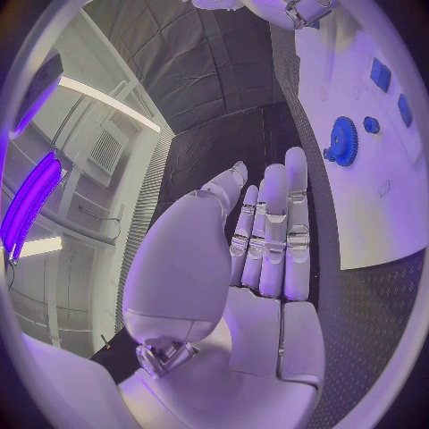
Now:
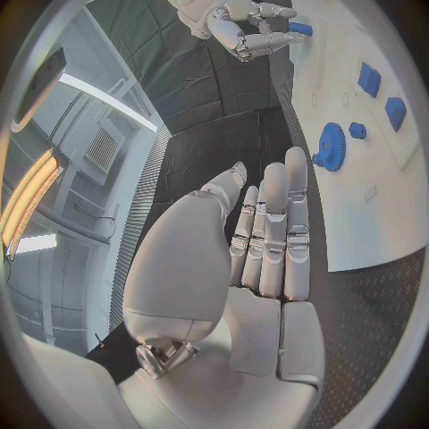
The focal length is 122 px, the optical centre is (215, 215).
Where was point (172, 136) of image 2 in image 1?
[175, 136]
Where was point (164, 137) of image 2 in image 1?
[167, 137]
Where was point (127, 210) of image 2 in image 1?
[132, 211]
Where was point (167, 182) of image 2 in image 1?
[171, 182]
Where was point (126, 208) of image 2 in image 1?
[131, 209]
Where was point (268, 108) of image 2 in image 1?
[272, 104]
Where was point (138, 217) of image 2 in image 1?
[143, 218]
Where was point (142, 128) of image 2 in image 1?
[145, 128]
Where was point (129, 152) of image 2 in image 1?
[132, 153]
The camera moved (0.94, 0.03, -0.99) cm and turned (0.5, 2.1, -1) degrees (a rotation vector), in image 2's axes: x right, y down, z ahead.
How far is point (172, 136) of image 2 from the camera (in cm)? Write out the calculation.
Same point in image 1: (175, 136)
Lens distortion: too large to triangulate
Estimated depth ≈ 165.2 cm
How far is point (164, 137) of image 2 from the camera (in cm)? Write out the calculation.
Same point in image 1: (167, 137)
Lens distortion: too large to triangulate
Estimated depth ≈ 181.2 cm
